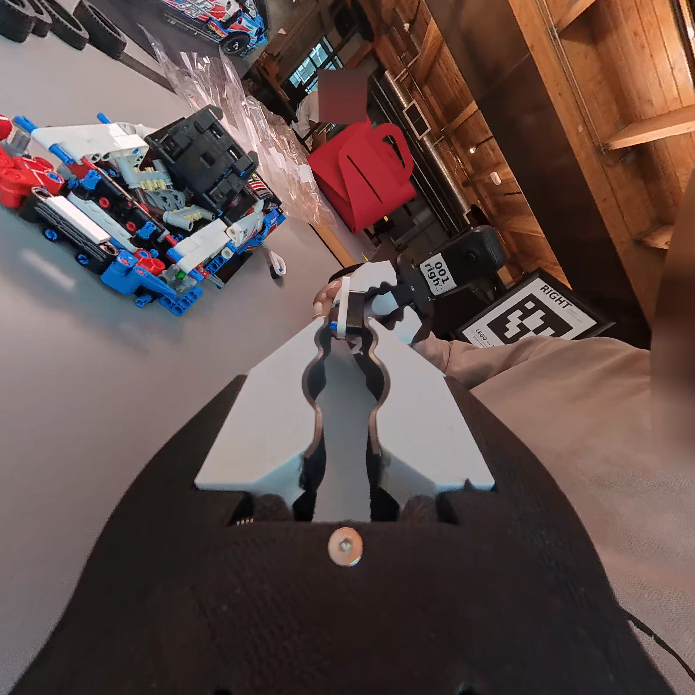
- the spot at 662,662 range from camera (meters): 0.161
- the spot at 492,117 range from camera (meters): 3.347
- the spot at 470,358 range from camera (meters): 0.472
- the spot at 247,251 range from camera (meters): 0.305
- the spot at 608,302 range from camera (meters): 4.151
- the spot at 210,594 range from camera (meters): 0.045
